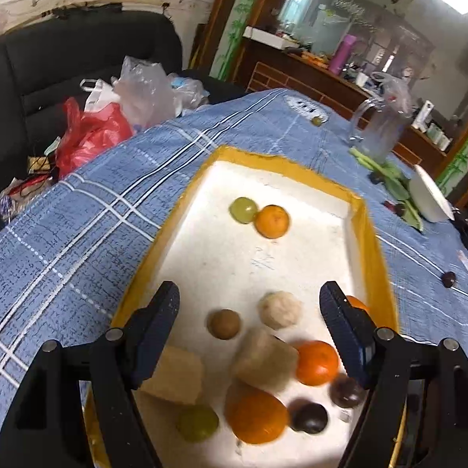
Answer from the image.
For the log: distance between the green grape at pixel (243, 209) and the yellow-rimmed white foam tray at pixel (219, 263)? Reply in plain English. That's roughly 2 in.
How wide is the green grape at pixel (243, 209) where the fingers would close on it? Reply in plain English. That'd be about 1 in.
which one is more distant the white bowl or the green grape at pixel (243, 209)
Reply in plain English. The white bowl.
